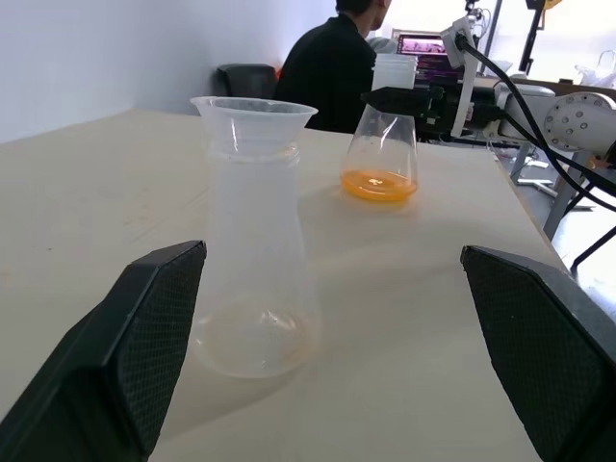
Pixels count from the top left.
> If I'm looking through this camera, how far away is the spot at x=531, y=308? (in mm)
Approximately 72 millimetres.
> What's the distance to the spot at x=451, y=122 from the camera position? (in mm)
Approximately 381 millimetres.
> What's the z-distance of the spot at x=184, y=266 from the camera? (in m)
Approximately 0.086 metres.
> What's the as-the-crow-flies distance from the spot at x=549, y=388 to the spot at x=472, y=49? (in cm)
Approximately 36.0 centimetres.
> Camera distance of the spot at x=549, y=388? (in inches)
Approximately 2.6 inches.
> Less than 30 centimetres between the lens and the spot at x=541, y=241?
No.
